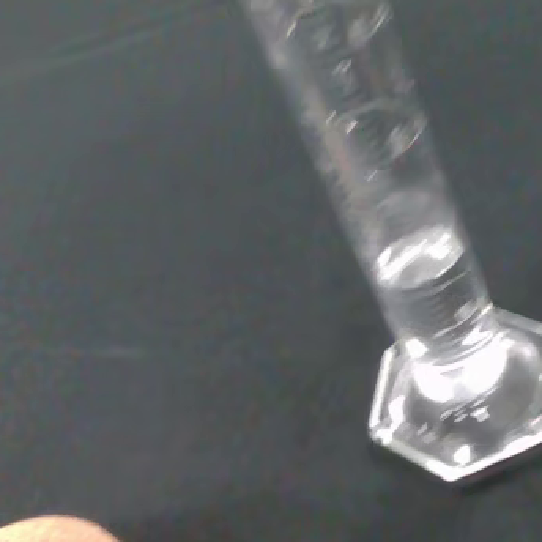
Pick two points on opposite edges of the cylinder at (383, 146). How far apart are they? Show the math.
Physical size ≈ 2.5 cm
Endpoints: (322, 174), (427, 127)
Apparent size = √((427 - 322)² + (174 - 127)²) = 115 px
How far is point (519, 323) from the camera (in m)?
0.29
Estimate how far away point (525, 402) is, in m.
0.27
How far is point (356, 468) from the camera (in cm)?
27.9
